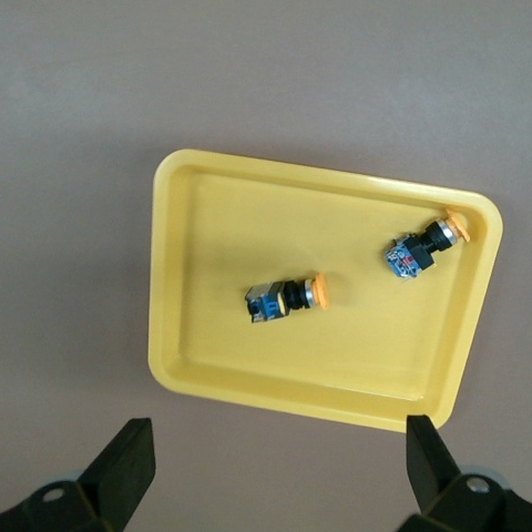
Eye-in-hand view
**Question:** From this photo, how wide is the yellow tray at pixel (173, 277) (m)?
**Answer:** 0.33

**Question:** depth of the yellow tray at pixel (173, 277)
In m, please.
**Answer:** 0.45

